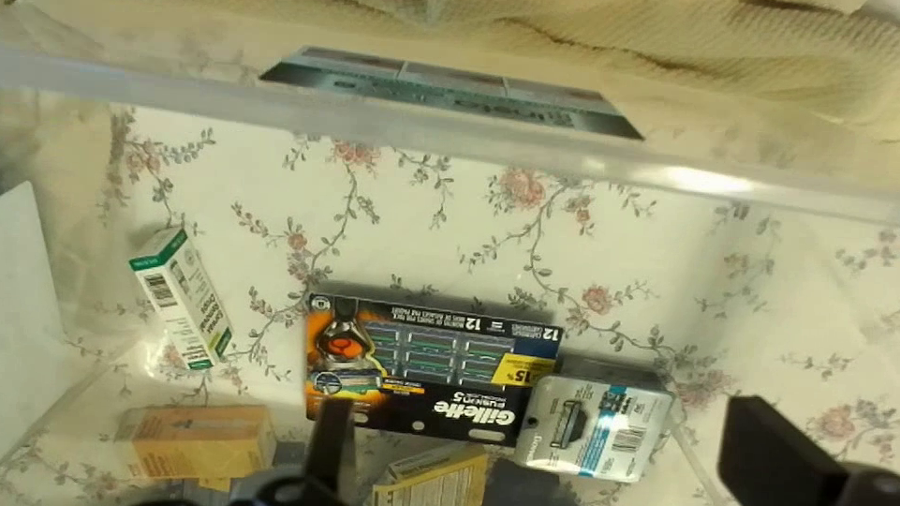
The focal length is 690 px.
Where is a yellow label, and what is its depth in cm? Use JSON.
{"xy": [523, 368], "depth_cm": 54.1}
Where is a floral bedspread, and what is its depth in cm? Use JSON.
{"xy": [835, 317], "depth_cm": 51.8}
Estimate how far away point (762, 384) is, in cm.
55.7
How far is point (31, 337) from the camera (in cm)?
47.9
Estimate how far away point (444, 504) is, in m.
0.594
